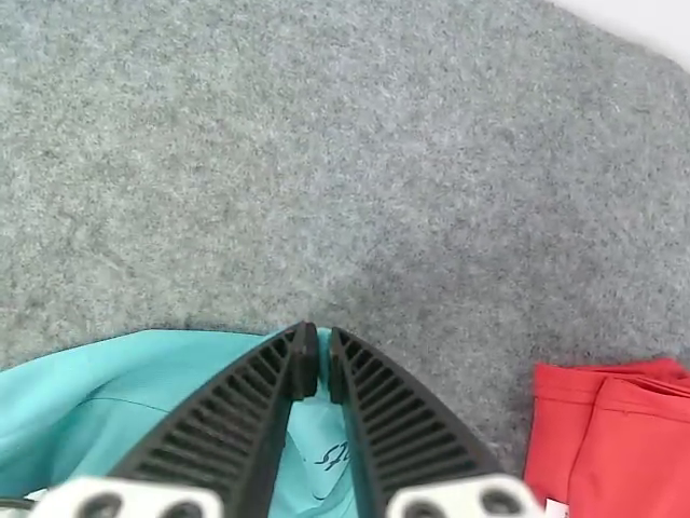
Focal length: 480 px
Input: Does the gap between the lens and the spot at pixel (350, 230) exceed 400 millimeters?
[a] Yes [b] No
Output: [b]
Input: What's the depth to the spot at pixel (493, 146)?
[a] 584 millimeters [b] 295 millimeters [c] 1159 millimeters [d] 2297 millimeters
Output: [b]
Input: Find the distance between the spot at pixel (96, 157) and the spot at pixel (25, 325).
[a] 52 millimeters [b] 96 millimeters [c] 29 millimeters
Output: [b]
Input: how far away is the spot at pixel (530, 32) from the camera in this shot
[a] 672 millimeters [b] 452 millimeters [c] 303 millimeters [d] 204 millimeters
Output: [c]
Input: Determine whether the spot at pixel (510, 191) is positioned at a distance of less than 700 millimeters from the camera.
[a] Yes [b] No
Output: [a]
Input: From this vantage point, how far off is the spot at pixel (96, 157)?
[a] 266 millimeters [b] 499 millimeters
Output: [a]
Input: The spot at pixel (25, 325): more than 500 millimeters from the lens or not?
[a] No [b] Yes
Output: [a]
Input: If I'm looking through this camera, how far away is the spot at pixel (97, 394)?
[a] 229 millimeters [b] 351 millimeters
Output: [a]
